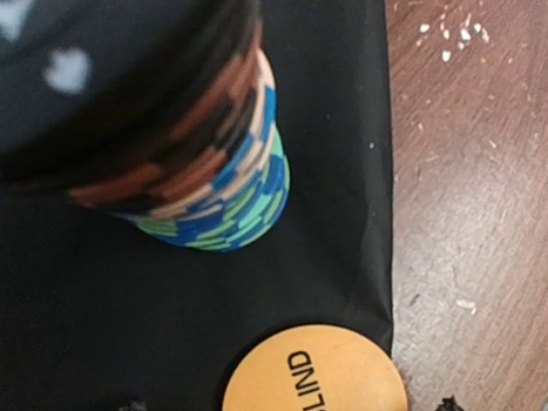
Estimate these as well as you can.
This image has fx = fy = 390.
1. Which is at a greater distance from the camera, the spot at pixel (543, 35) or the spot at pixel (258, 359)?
spot at pixel (543, 35)
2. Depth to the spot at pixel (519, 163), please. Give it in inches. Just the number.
4.7
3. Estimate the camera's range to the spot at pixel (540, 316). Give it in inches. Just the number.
4.3
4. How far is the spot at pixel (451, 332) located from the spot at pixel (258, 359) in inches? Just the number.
2.4
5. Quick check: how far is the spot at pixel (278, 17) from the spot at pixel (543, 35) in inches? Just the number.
4.4
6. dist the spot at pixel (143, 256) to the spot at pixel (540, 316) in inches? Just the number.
5.1
